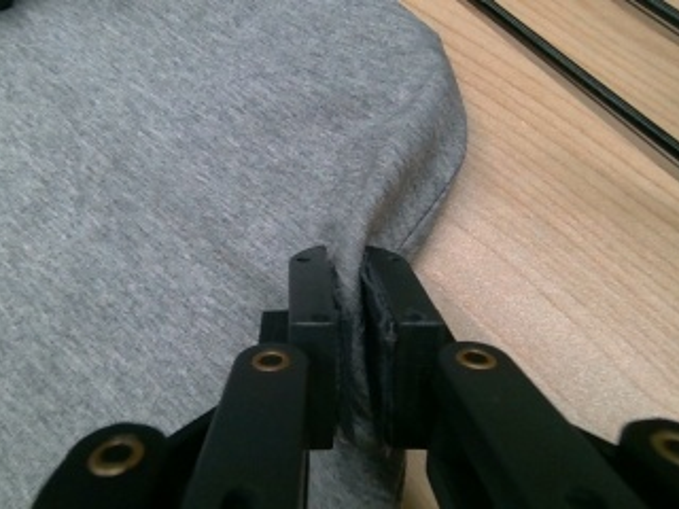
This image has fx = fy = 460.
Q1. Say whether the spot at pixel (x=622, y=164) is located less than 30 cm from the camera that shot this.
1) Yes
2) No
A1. 1)

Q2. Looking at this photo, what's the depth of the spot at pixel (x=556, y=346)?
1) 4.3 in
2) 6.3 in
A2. 1)

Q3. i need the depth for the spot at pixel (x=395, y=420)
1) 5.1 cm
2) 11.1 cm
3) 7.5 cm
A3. 3)

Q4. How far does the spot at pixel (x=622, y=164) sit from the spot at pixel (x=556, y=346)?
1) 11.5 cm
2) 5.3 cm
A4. 2)

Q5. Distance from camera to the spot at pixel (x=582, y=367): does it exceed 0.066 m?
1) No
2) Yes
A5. 2)

